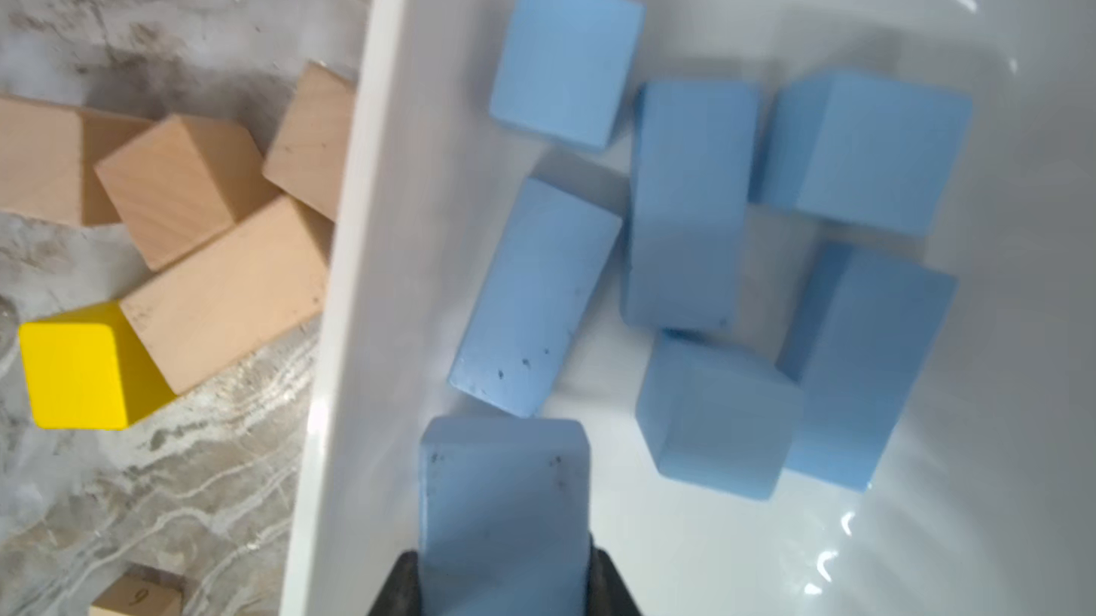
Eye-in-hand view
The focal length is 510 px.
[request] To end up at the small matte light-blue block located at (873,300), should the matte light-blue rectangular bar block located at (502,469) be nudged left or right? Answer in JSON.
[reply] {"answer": "right"}
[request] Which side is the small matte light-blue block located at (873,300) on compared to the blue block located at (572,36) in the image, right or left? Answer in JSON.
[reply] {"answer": "right"}
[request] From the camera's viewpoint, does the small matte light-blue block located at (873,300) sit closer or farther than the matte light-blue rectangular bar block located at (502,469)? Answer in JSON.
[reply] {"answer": "farther"}
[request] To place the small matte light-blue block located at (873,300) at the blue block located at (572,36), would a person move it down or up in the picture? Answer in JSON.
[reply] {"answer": "up"}
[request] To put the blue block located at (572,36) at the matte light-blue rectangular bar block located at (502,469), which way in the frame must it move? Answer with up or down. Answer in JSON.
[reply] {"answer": "down"}
